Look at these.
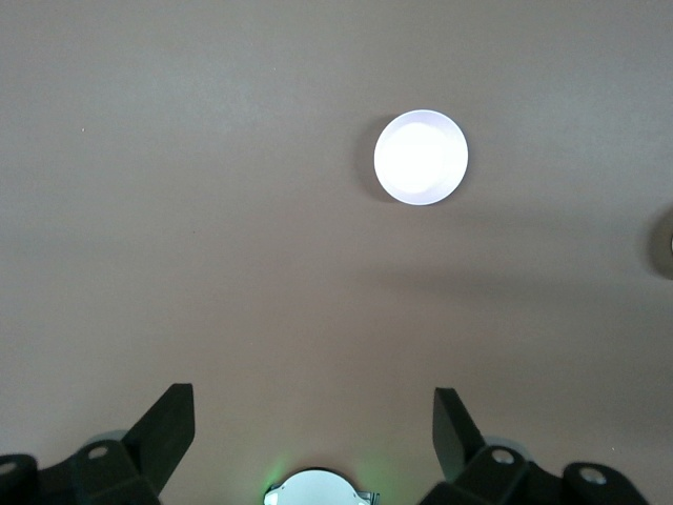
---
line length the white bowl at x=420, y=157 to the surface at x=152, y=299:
0.46m
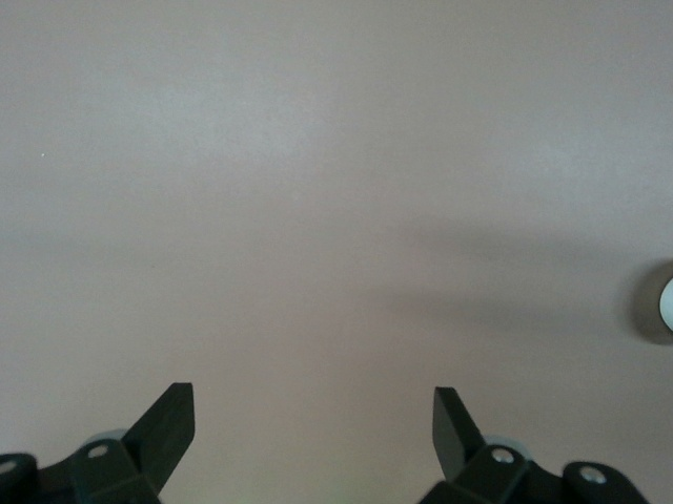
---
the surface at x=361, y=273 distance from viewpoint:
0.55m
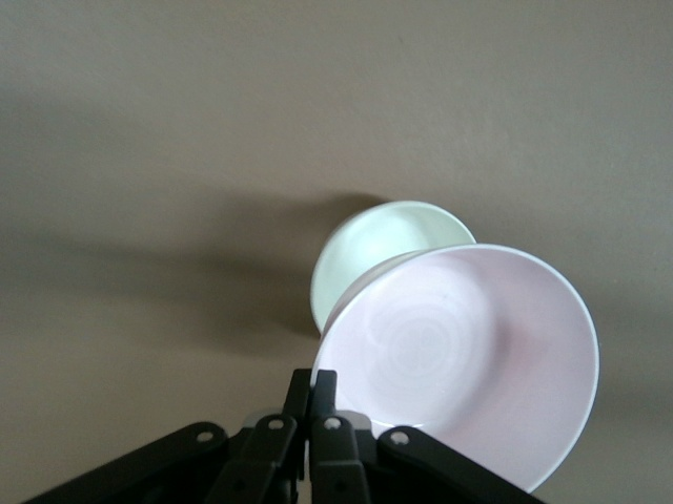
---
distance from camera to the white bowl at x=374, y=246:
0.28m
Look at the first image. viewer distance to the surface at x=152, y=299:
0.63m
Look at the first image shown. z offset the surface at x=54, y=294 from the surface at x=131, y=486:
0.55m
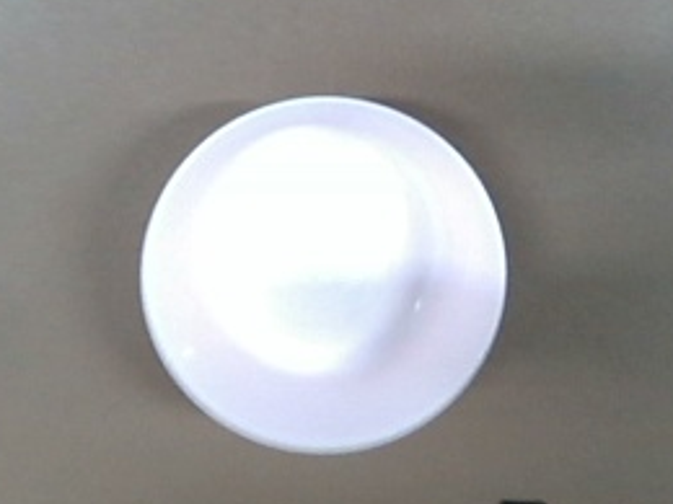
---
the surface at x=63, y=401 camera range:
0.38m
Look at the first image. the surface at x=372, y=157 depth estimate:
0.57m
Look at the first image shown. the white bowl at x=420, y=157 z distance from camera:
0.56m
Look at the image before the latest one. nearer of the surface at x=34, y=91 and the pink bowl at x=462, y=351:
the pink bowl at x=462, y=351
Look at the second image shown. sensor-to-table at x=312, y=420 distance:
0.60m
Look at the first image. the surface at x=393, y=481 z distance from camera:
0.70m
